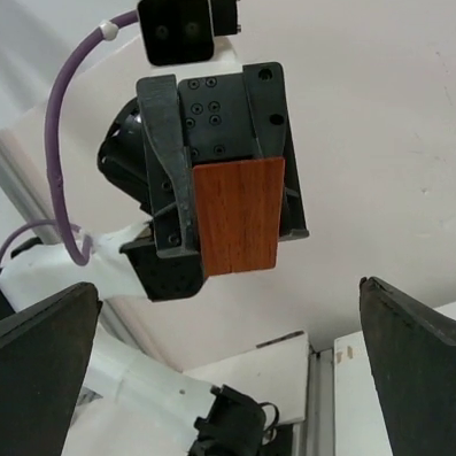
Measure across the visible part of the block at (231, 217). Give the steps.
Real size ≈ 3.1 cm
Edges: (197, 221), (281, 212)
Size in the image = √((281 - 197)² + (221 - 212)²) = 84 px
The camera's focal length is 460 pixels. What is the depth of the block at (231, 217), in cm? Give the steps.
Depth = focal length · real size / size in the image = 460 · 3.1 / 84 = 17.0 cm
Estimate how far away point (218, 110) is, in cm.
25.1
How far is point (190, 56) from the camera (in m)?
0.28
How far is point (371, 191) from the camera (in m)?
0.67
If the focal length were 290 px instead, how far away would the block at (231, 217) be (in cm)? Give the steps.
Depth = focal length · real size / size in the image = 290 · 3.1 / 84 = 10.7 cm
